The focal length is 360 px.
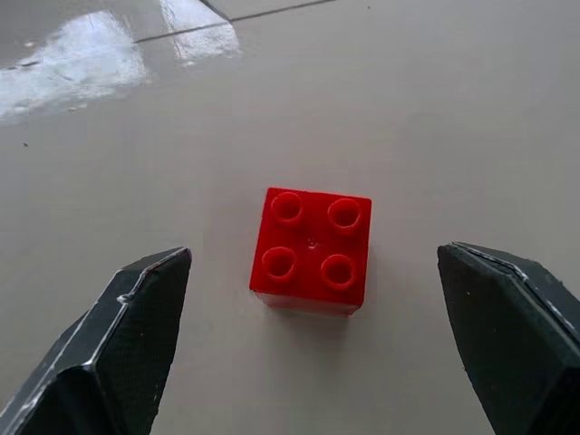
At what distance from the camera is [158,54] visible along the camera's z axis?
173 mm

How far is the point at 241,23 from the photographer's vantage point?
17.6 centimetres

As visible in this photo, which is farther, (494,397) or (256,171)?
(256,171)

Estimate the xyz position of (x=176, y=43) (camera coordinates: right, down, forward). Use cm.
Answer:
(-5.3, -8.6, 17.4)

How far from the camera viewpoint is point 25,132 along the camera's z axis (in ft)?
0.53

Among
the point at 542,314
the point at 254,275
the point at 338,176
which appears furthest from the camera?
the point at 338,176

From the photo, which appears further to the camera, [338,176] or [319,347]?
[338,176]

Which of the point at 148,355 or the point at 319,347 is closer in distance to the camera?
the point at 148,355

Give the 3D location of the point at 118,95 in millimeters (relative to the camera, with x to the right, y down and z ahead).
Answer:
(-78, -58, 165)

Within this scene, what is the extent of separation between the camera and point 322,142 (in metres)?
0.15

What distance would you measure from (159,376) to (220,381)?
4.7 centimetres

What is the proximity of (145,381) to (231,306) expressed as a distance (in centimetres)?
5.8

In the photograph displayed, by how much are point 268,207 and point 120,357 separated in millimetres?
59

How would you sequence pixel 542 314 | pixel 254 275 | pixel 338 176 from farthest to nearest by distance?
pixel 338 176, pixel 254 275, pixel 542 314

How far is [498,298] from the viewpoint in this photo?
0.231 ft

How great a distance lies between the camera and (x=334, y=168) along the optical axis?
144 millimetres

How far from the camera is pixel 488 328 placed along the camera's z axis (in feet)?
0.24

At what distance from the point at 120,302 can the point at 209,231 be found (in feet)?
0.23

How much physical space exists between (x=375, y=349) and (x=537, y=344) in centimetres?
6.0

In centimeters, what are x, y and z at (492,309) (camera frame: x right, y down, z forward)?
(4.3, 1.9, 7.2)

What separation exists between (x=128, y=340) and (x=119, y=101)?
13.5 cm

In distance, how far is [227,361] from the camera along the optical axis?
120 millimetres

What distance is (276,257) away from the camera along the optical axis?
101mm
